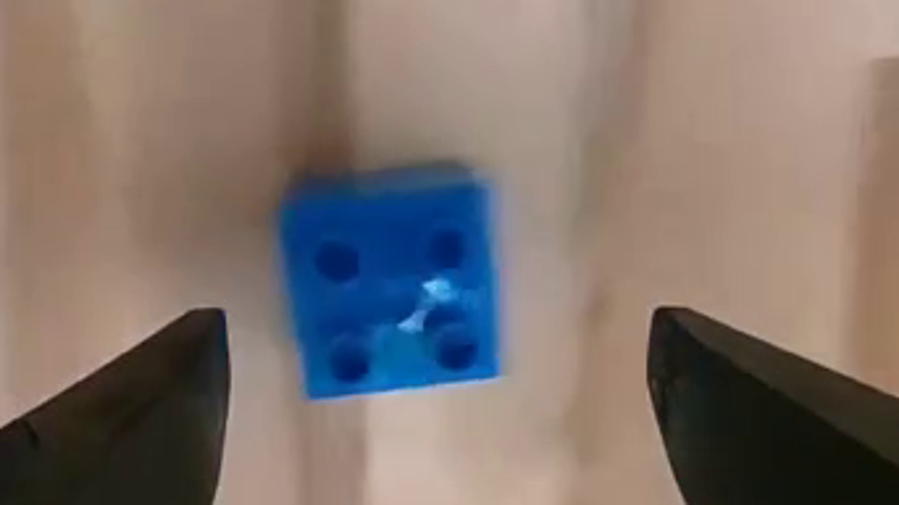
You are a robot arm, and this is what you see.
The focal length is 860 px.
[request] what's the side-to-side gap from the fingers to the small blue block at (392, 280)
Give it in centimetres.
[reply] Should be 0.7 cm left.
